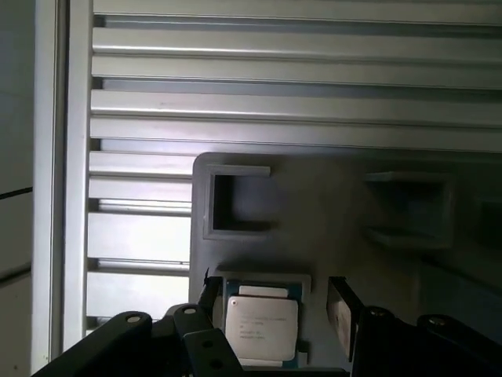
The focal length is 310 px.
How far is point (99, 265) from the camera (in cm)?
20.7
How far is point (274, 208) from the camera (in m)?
0.19
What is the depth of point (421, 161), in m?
0.20
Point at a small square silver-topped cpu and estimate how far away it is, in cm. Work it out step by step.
Position in the image: (260, 323)
Opposite edges: (259, 359), (263, 298)
Span in pixels = √((263 − 259)² + (359 − 298)²) = 61 px
True span ≈ 3.7 cm
Depth = focal length × true span / span in pixels = 310 × 3.7 / 61 = 18.8 cm
